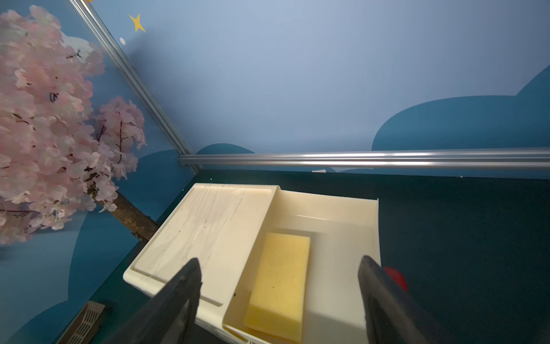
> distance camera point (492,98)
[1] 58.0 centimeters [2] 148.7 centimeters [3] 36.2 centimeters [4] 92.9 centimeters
3
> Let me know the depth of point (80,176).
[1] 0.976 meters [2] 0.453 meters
2
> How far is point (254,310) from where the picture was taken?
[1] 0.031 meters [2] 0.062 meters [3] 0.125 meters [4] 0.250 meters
4
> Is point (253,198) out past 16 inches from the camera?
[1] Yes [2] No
2
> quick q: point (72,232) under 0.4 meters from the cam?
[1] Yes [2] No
2
